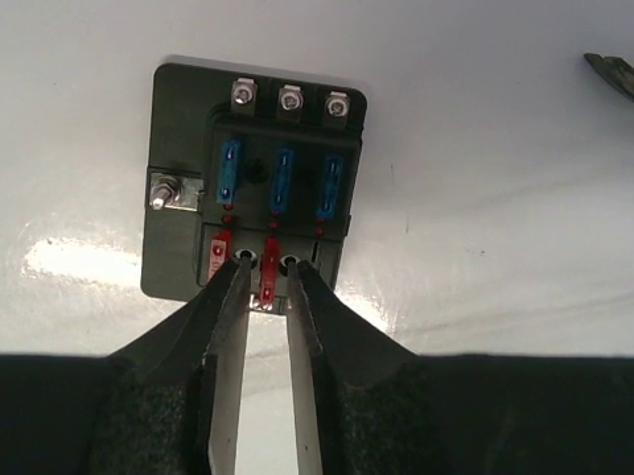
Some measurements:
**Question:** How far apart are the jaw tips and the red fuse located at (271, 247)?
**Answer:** roughly 1.9 cm

